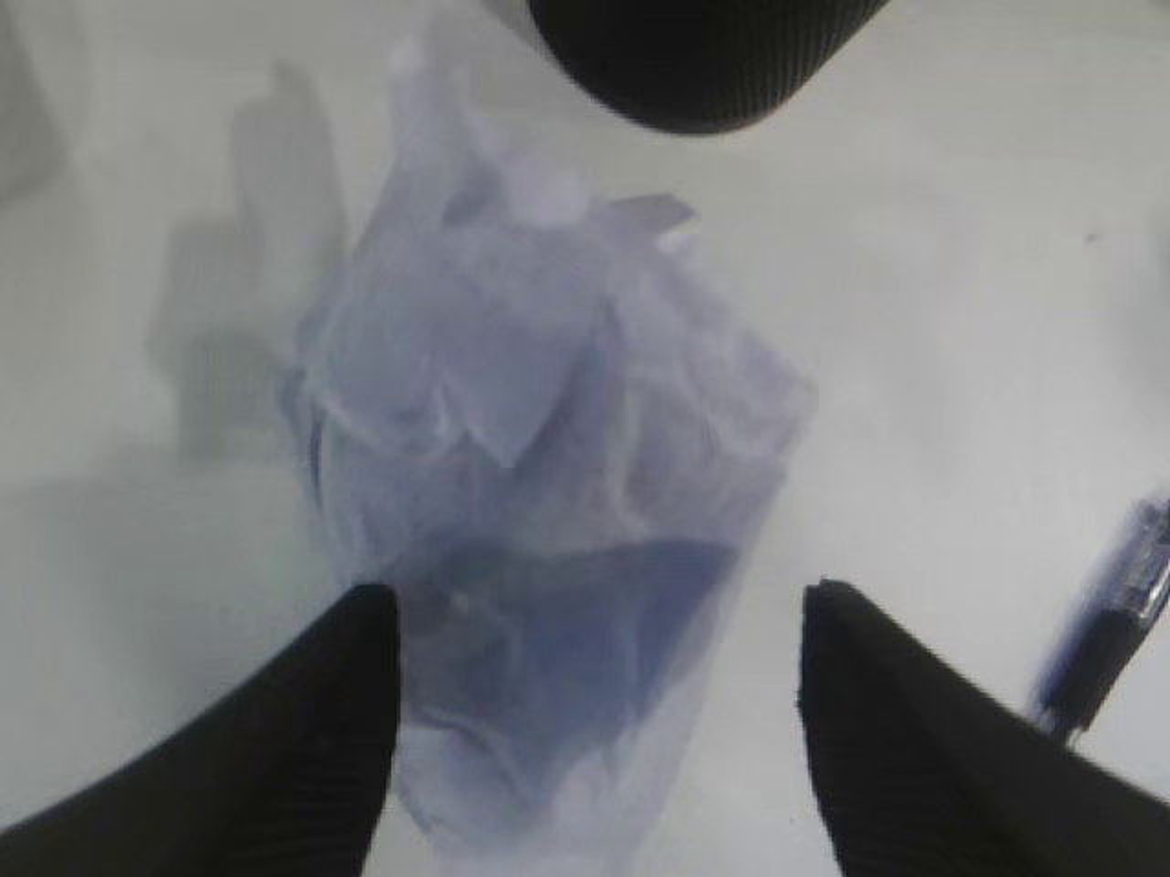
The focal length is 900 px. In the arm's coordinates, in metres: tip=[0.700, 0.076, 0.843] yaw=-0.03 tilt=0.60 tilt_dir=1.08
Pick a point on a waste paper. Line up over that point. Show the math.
Waste paper: pixel (547, 496)
Going straight down, the gripper lands at: (587, 640)
Error right in the image ≈ -0.009 m
Error up in the image ≈ 0.019 m
Image right, in the arm's axes = (cos(yaw), sin(yaw)) = (cos(-0.03), sin(-0.03)) = (1.000, -0.030)
Image up, in the arm's axes = (-sin(yaw), cos(yaw)) = (0.030, 1.000)
Move = error right · image right + error up · image up = -0.009 · (1.000, -0.030) + 0.019 · (0.030, 1.000) = (-0.008, 0.019) m
New position = tip + move = (0.700, 0.076) + (-0.008, 0.019) = (0.692, 0.095) m
Length of the move = √((-0.008)² + 0.019²) = 0.021 m
Lined up already (within 0.02 m)? 0.021 ≥ 0.02, so no
